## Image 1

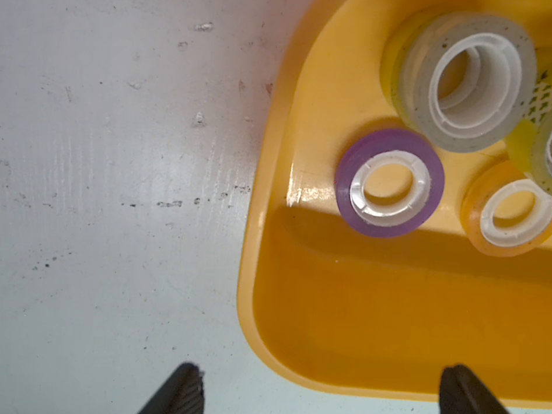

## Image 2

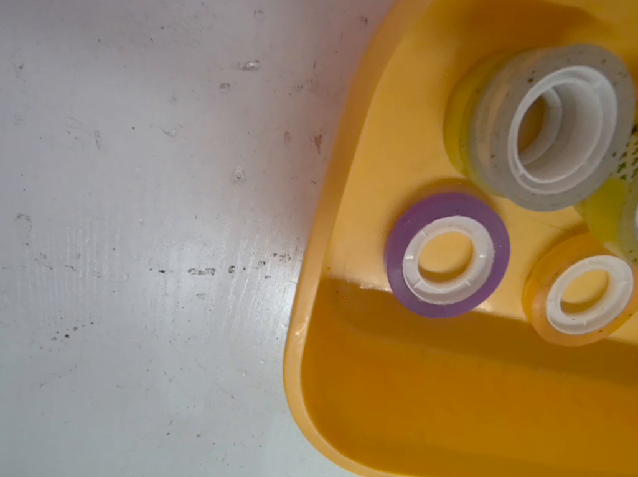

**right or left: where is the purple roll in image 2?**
right

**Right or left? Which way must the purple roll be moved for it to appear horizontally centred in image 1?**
left

